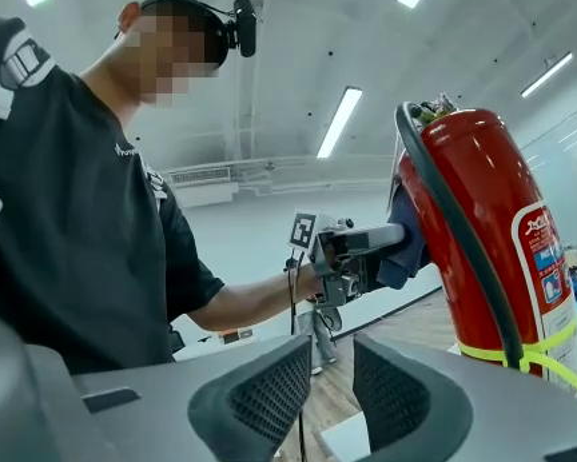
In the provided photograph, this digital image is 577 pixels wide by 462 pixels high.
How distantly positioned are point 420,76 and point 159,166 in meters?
4.659

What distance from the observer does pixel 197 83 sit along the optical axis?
2124 millimetres

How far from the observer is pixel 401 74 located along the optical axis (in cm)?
246.0

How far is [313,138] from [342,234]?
3941 millimetres

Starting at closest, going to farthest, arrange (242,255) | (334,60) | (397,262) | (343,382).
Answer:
1. (397,262)
2. (343,382)
3. (334,60)
4. (242,255)

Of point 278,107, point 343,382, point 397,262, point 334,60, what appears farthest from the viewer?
point 278,107

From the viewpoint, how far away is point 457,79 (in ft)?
7.916

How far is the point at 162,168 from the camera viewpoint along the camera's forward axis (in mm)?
3262

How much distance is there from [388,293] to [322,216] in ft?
13.322

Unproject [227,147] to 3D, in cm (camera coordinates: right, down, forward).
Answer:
(-103.0, -136.2, 324.5)

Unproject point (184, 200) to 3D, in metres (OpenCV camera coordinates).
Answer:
(-1.738, -0.497, 3.314)

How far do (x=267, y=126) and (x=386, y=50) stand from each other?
218.9 cm

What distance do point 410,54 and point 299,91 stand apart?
1.815 m

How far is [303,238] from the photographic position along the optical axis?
1.003 ft

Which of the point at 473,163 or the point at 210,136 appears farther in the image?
the point at 210,136

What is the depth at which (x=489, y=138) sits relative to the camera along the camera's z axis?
4.29 inches

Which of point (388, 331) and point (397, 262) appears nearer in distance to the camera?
point (397, 262)

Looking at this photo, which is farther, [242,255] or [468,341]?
[242,255]

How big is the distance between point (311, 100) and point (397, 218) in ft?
11.076

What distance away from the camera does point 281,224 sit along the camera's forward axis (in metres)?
3.813

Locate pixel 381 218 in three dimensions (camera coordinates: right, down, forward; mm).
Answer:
(2034, -293, 4131)

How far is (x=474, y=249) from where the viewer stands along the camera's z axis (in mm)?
97

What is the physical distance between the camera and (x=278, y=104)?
2872mm
